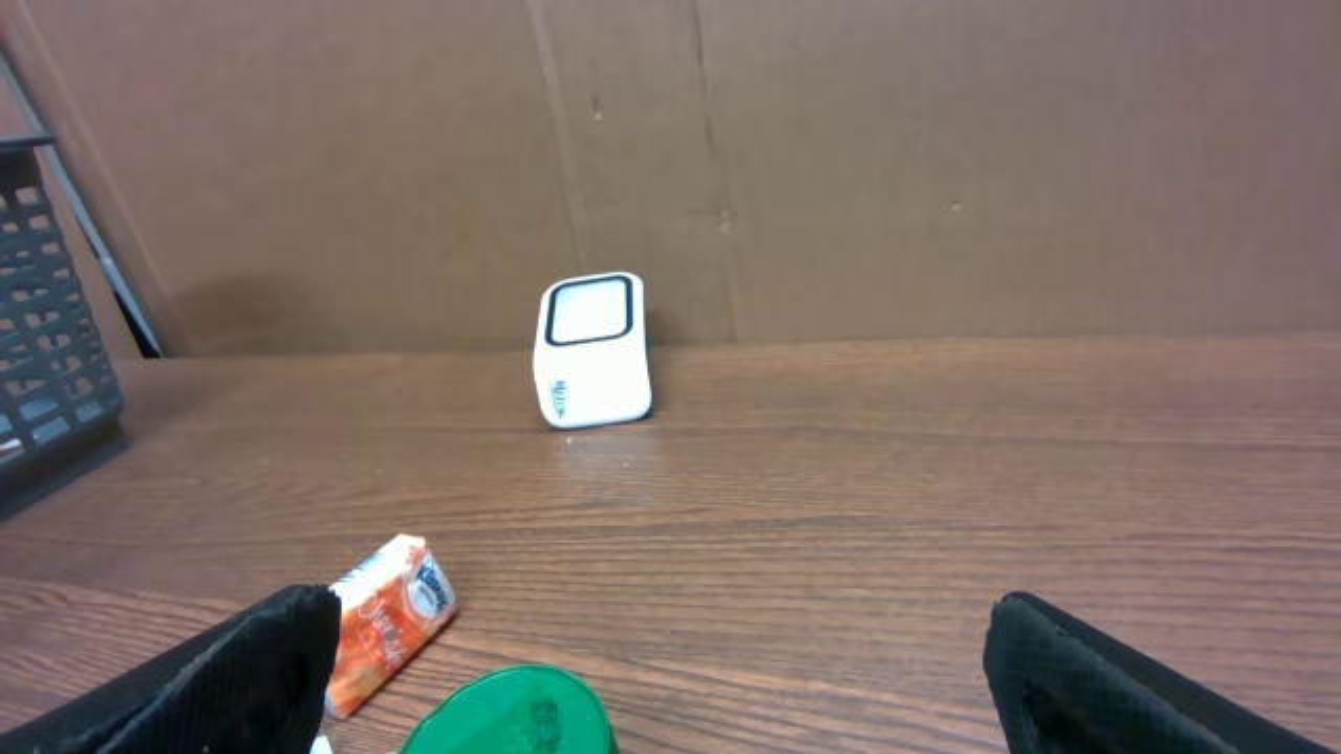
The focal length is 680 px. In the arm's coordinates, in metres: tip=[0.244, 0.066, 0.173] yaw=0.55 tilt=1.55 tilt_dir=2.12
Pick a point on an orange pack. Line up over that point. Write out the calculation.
Orange pack: pixel (380, 621)
Where the gripper would land: below the image
Gap right in the image ≈ -0.164 m
Gap up in the image ≈ 0.172 m
Image right, in the arm's axes = (cos(yaw), sin(yaw)) = (cos(0.55), sin(0.55)) = (0.853, 0.523)
Image up, in the arm's axes = (-sin(yaw), cos(yaw)) = (-0.523, 0.853)
Move = gap right * image right + gap up * image up = -0.164 * (0.853, 0.523) + 0.172 * (-0.523, 0.853) = (-0.230, 0.061) m
Goal = tip + move = (0.244, 0.066) + (-0.230, 0.061) = (0.014, 0.127) m
Length of the move = sqrt((-0.230)^2 + 0.061^2) = 0.238 m
Lined up before the move (within 0.02 m)? 0.238 >= 0.02, so no
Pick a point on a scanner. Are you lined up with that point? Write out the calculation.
Scanner: pixel (591, 348)
Where the gripper would land: below the image
Gap right in the image ≈ -0.079 m
Gap up in the image ≈ 0.412 m
Image right, in the arm's axes = (cos(yaw), sin(yaw)) = (cos(0.55), sin(0.55)) = (0.853, 0.523)
Image up, in the arm's axes = (-sin(yaw), cos(yaw)) = (-0.523, 0.853)
Move = gap right * image right + gap up * image up = -0.079 * (0.853, 0.523) + 0.412 * (-0.523, 0.853) = (-0.283, 0.310) m
Goal = tip + move = (0.244, 0.066) + (-0.283, 0.310) = (-0.039, 0.376) m
Length of the move = sqrt((-0.283)^2 + 0.310^2) = 0.420 m
Lined up (within 0.02 m)? 0.420 >= 0.02, so no
